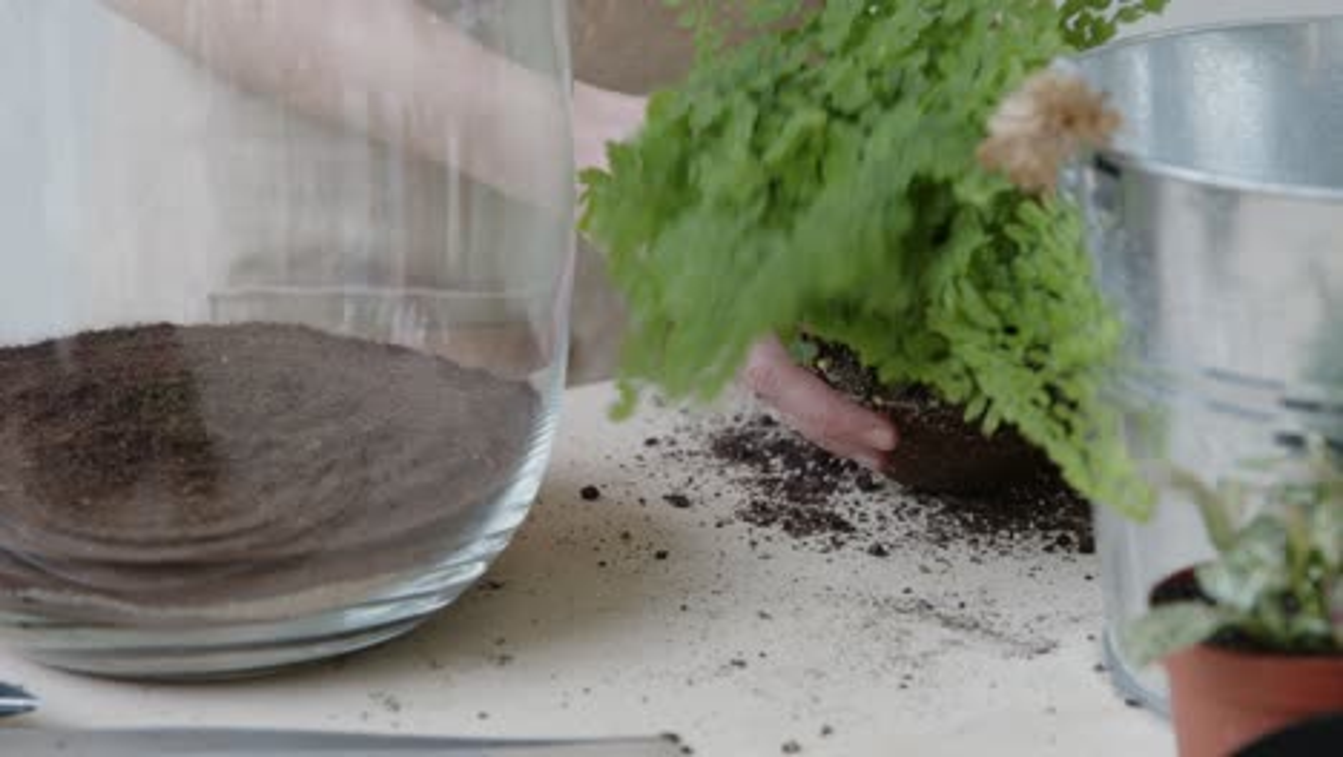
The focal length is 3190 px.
Along the viewing direction, how far away is the dried brown flower, in feet? Return JSON. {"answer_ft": 4.4}
Work out how far the spot at pixel (1226, 448) is from the camera's viewpoint. Use feet. Return JSON. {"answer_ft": 4.6}
What's the camera depth reading for the spot at pixel (274, 24), in feet? Return JSON. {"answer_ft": 5.0}
What depth would a depth sensor at the camera report for the spot at pixel (1226, 523), in feet? Return JSON. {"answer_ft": 4.5}
how about the spot at pixel (1169, 377), is it farther than 8 ft from the camera
Return JSON. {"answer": false}
What is the distance between the dried brown flower at (1045, 127) and the spot at pixel (274, 24), measured point to point, in feet? Return JSON. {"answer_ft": 1.3}
